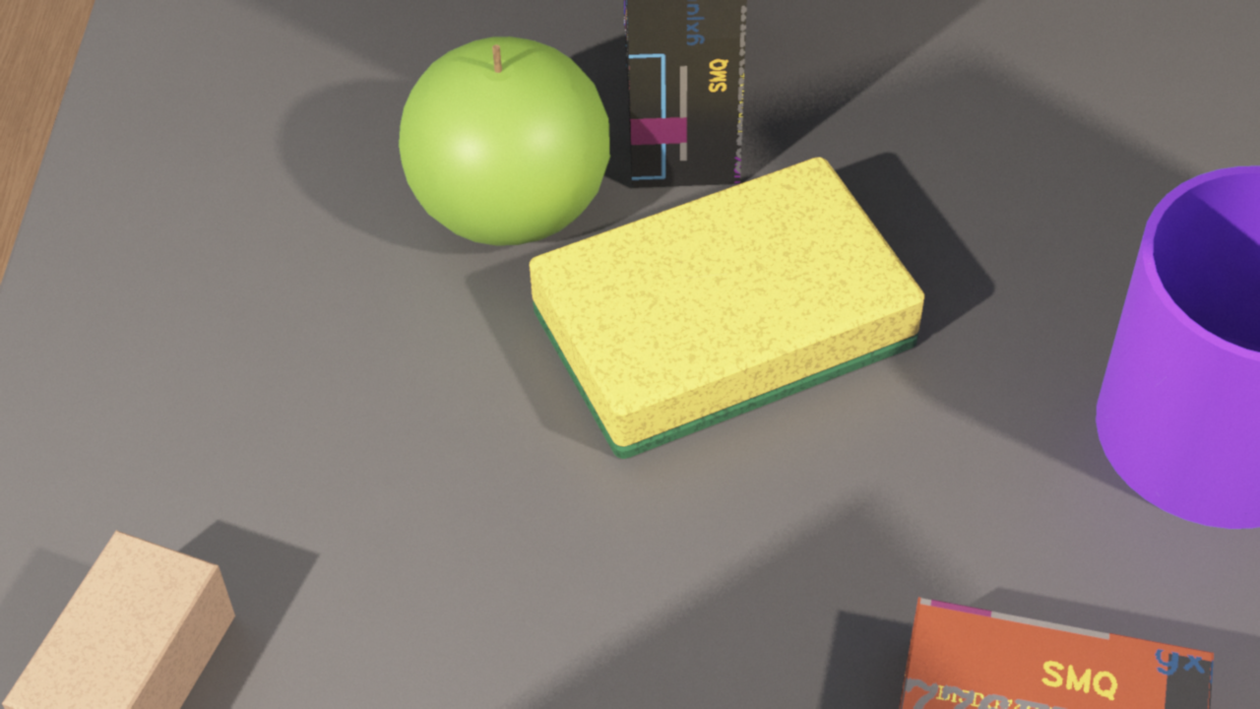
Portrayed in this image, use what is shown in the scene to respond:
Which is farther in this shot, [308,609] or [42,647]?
[308,609]

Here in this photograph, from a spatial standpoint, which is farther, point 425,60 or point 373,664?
point 425,60

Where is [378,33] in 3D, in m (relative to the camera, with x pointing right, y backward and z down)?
(-0.096, -0.763, -0.122)

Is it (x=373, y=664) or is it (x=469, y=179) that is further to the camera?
(x=469, y=179)

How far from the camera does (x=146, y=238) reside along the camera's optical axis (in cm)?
70.0

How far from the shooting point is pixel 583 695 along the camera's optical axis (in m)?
0.585

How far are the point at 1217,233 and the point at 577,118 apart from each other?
207mm

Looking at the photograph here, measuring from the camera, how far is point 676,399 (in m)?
0.624

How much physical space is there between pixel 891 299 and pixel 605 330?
0.303 ft

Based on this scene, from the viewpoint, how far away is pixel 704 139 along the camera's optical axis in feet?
2.269

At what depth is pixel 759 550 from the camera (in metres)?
0.615

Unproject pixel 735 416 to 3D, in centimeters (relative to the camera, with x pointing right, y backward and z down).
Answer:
(3.4, -64.6, 2.0)

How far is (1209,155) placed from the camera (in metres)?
0.716

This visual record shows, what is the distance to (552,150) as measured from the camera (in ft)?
2.131

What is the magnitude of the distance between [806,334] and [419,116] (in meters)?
0.146

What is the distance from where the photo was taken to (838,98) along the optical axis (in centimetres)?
73.7

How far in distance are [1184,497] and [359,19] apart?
359mm
